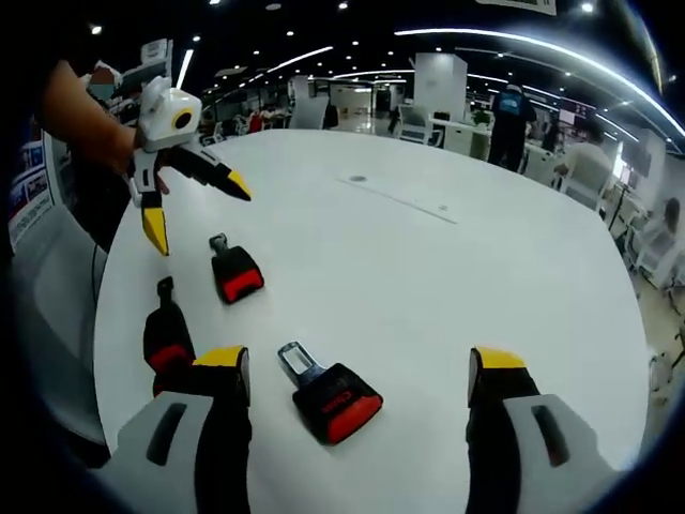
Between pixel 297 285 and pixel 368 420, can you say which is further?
pixel 297 285

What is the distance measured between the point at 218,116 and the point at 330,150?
6085mm

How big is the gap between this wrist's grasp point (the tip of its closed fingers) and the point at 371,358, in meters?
0.059

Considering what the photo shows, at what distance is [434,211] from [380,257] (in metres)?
0.178

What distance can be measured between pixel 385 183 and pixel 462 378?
44.4 cm

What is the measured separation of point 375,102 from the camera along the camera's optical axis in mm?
4893

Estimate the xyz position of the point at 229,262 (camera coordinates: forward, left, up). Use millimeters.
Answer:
(233, 138, -12)

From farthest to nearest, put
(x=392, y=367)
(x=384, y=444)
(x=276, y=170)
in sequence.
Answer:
1. (x=276, y=170)
2. (x=392, y=367)
3. (x=384, y=444)

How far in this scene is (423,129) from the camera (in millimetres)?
2404

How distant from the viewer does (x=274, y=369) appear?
6.46 inches

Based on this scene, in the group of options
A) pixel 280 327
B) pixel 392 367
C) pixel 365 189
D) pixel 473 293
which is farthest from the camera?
pixel 365 189

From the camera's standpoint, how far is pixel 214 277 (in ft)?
0.828

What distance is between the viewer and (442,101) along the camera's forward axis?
143.68 inches

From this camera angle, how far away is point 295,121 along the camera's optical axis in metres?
1.644

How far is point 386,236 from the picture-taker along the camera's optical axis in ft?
1.069

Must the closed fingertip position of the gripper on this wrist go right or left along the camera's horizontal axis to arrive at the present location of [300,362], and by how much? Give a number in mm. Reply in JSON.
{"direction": "left", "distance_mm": 45}

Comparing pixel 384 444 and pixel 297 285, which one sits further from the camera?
pixel 297 285

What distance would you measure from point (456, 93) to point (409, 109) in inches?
89.57

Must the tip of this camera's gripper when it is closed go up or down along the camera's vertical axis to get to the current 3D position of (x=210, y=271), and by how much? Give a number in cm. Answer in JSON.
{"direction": "up", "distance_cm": 3.6}

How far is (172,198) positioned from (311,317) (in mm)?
638

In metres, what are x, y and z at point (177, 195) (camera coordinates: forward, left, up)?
(0.541, 0.541, 0.179)

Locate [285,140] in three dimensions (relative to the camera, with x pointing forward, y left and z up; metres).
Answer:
(1.084, 0.350, 0.603)

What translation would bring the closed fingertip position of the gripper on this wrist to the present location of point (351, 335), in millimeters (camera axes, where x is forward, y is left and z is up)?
(69, 3, -13)

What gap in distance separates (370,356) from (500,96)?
106.15 inches

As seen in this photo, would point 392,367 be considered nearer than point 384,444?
No

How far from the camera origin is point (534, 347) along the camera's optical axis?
0.525ft

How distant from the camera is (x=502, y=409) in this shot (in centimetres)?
5.0
